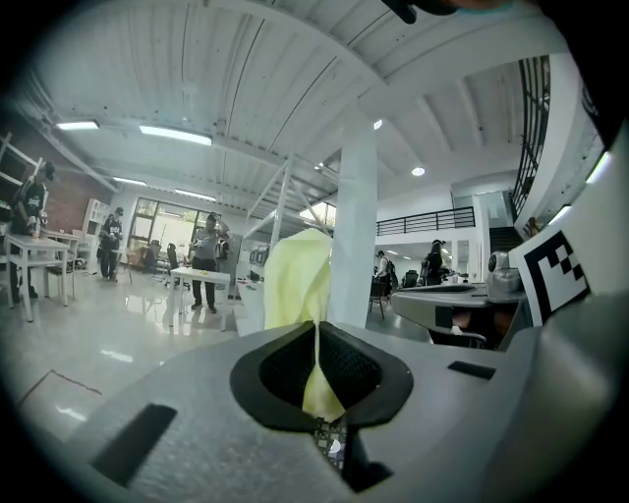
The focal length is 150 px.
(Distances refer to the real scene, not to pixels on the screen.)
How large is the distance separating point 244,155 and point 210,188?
2.127 meters

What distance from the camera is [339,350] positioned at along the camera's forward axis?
0.080 meters

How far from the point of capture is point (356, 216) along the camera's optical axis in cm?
103.2

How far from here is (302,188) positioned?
147.3 cm

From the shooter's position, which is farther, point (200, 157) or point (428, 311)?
point (200, 157)

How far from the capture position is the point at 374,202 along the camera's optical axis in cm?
115.2

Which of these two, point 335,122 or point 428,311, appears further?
point 335,122

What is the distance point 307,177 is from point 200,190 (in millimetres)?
3906

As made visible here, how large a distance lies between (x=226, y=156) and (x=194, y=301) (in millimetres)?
2979

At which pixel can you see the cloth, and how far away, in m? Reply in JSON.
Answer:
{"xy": [300, 280], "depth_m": 0.118}

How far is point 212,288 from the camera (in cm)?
230.7

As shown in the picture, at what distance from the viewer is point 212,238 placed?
234.2cm

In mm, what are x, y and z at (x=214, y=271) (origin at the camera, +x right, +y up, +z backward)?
(-1730, -401, -2295)

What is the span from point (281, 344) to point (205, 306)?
321.7 cm

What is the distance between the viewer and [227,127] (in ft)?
5.543

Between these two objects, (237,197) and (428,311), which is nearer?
(428,311)

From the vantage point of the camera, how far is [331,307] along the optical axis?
1022 mm

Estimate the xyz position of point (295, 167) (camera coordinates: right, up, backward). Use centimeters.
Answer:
(-15.3, 67.3, -112.9)
